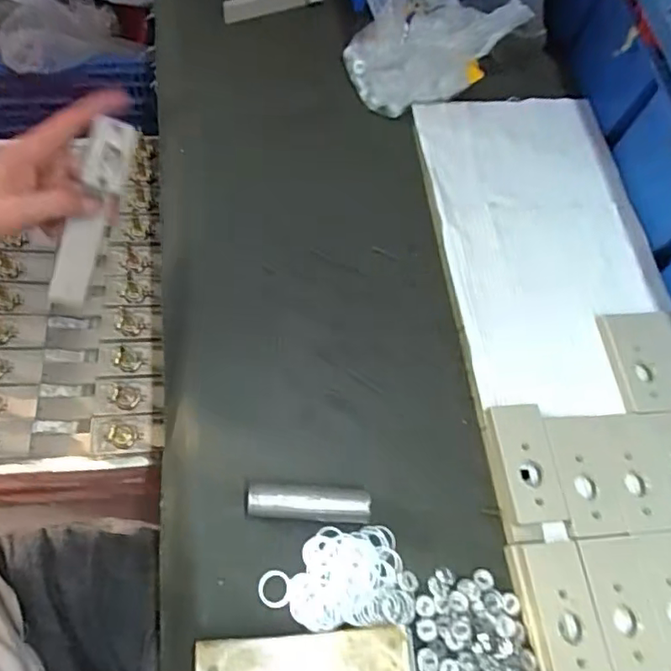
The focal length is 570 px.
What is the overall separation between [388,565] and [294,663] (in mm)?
98

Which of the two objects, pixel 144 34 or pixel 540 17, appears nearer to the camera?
pixel 540 17

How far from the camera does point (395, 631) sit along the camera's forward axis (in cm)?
41.8

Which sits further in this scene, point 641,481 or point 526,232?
point 526,232

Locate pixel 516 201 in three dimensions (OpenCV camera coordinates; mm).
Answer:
(188, -141, 602)

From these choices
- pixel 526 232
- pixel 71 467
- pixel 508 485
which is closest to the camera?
pixel 508 485

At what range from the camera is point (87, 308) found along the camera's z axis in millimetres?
755

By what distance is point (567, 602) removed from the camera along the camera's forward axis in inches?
17.28

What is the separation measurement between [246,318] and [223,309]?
29mm

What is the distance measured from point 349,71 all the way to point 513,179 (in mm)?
226

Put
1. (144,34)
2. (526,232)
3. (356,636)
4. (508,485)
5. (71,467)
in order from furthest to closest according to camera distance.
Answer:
(144,34), (71,467), (526,232), (508,485), (356,636)

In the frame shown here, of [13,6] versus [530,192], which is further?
[13,6]

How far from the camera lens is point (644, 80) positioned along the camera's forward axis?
585mm

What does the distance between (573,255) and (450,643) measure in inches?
14.83

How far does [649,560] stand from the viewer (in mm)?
457

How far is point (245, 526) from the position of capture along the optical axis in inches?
17.43

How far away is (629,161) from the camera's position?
0.640 m

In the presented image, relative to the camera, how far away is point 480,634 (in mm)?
432

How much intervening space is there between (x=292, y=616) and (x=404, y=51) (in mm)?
500

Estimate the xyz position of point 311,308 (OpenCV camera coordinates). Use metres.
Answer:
(-0.024, -0.027, 0.541)

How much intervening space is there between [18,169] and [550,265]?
1.606 ft

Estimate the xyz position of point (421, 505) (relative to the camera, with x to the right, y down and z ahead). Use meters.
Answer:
(0.069, 0.138, 0.477)

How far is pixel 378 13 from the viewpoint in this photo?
570 millimetres
